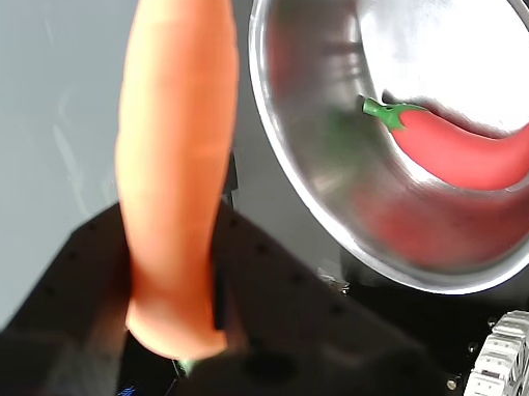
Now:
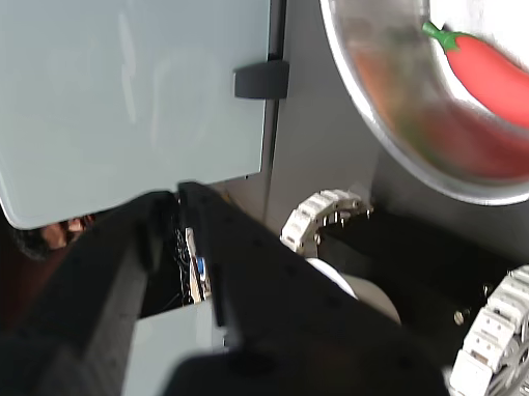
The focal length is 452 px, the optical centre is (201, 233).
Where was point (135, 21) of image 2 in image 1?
[74, 154]
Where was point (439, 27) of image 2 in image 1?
[380, 101]
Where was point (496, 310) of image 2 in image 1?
[485, 371]
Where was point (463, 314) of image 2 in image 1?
[454, 380]
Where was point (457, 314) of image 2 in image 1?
[450, 382]
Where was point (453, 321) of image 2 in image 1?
[447, 388]
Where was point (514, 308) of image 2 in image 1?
[502, 365]
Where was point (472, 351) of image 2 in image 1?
out of view
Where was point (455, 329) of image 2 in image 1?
[451, 393]
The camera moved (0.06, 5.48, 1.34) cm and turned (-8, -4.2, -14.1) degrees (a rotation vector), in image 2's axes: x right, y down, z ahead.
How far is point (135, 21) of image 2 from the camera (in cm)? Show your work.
Match in image 1: (74, 154)
Lens distortion: too large to triangulate
Depth: about 43.2 cm
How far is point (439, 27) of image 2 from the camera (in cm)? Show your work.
Match in image 1: (380, 101)
Lens distortion: too large to triangulate
Depth: about 26.6 cm
